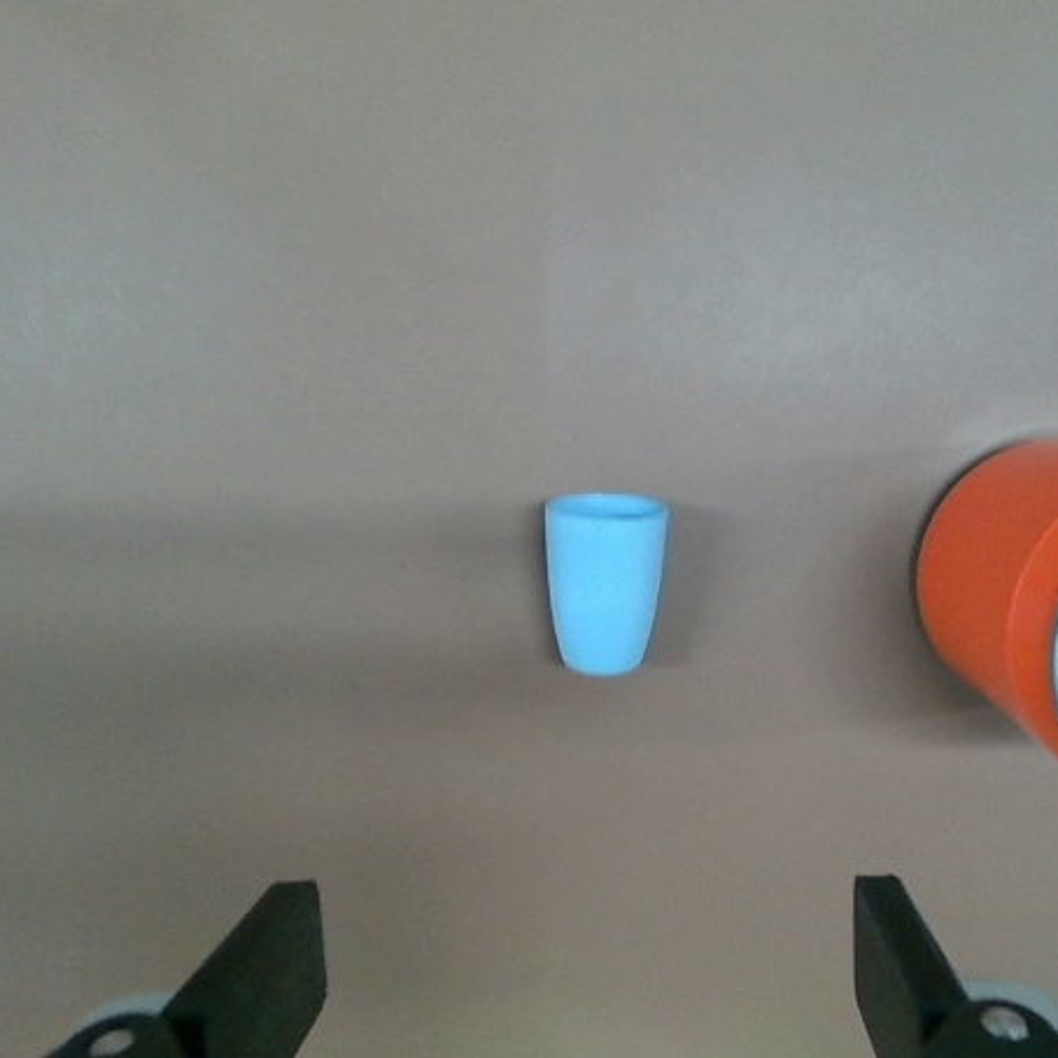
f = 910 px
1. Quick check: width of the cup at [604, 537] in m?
Approx. 0.071 meters.
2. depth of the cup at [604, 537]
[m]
Approx. 0.549 meters.
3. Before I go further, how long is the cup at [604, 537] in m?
Approx. 0.122 meters.
